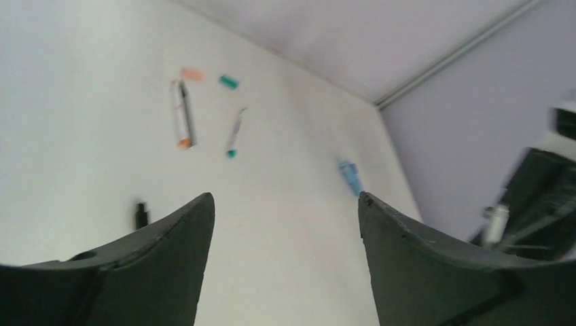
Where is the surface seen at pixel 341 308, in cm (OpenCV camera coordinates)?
(8.1, 22.7, 45.5)

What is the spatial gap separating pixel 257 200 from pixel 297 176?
11.0 centimetres

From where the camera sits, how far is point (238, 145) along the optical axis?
466 mm

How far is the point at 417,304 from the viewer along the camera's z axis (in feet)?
0.261

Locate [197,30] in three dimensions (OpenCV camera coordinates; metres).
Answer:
(-0.168, -0.243, 0.530)

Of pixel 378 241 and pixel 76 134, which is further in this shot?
pixel 76 134

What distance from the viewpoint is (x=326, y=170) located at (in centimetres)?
59.9

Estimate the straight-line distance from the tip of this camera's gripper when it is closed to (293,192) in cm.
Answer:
35.6

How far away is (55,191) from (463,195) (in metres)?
0.861

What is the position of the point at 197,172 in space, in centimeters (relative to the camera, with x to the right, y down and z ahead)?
(-12.5, 1.2, 39.5)

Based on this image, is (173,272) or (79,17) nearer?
(173,272)

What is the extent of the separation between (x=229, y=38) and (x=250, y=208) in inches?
14.27

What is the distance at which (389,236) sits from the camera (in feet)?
0.329

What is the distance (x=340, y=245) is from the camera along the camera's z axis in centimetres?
52.2

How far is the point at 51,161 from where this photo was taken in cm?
28.9

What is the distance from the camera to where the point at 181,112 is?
418 mm

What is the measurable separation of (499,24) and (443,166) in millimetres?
399

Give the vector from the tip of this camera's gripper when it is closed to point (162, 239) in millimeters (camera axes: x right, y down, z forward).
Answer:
(-37, 5, -62)

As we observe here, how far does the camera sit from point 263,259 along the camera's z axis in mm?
401

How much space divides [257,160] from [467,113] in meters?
0.649

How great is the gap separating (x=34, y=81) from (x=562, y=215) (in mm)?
535

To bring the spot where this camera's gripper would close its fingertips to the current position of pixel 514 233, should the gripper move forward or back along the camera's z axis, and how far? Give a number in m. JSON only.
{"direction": "forward", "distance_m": 0.114}

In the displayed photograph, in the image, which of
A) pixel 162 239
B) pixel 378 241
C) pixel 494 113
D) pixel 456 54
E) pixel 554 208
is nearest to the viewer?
pixel 162 239

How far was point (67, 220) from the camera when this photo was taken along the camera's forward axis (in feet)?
0.904

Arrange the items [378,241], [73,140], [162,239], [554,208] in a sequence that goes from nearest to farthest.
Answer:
[162,239] < [378,241] < [554,208] < [73,140]

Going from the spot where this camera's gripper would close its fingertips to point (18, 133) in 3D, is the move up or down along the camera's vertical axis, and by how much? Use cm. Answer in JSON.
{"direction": "up", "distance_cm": 4.7}

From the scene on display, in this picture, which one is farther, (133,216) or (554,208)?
(133,216)
